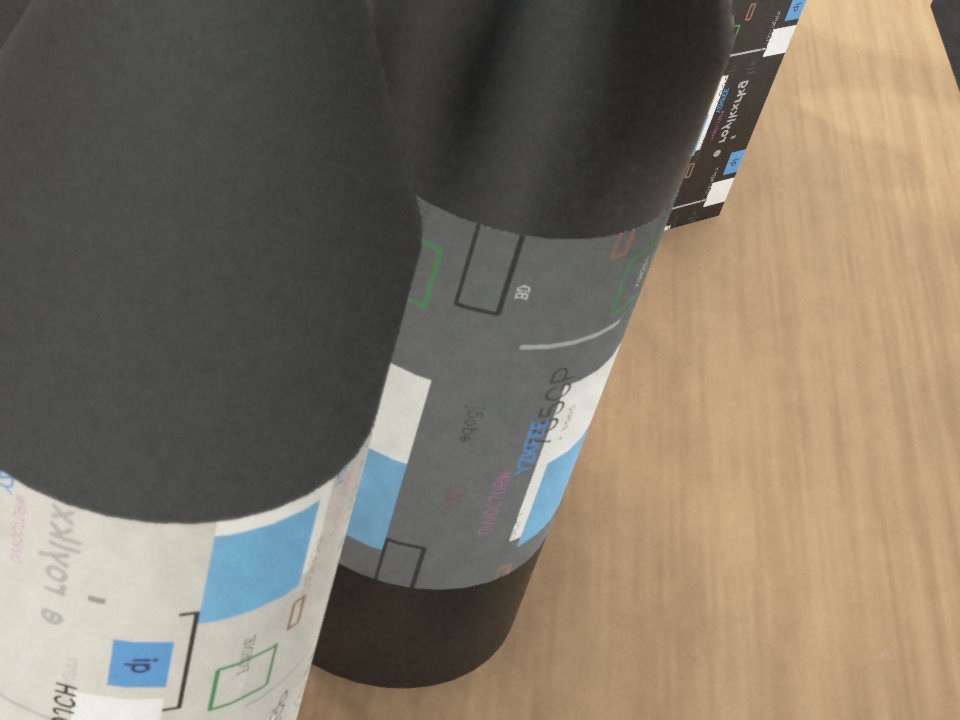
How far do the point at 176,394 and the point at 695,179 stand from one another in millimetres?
392

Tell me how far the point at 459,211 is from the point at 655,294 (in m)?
0.260

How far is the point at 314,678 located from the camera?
43.3 centimetres

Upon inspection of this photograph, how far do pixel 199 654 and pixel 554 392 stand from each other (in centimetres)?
11.8

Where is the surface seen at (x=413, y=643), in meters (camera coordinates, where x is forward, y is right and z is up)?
(0.425, -0.017, -0.072)

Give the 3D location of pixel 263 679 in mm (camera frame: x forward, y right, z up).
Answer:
(304, -39, -58)

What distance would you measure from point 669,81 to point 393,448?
10.9 cm

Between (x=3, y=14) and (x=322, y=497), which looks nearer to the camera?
(x=322, y=497)

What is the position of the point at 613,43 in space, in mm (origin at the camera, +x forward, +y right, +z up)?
(316, 25, 59)

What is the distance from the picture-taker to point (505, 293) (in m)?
0.350

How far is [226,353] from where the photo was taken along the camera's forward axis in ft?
0.786

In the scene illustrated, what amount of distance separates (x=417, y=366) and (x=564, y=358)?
0.106 ft

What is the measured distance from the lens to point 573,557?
0.486m

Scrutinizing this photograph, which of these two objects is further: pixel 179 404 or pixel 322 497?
pixel 322 497

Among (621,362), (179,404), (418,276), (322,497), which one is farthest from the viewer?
(621,362)

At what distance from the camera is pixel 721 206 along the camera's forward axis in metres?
0.632

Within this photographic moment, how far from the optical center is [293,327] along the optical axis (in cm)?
24.3

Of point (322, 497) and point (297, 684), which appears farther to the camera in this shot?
point (297, 684)

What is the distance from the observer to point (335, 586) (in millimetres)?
416

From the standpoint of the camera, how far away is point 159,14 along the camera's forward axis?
0.734ft

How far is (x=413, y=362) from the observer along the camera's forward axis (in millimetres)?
365

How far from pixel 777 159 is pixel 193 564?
45.4cm

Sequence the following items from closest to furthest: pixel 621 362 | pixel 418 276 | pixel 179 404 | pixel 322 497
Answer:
1. pixel 179 404
2. pixel 322 497
3. pixel 418 276
4. pixel 621 362
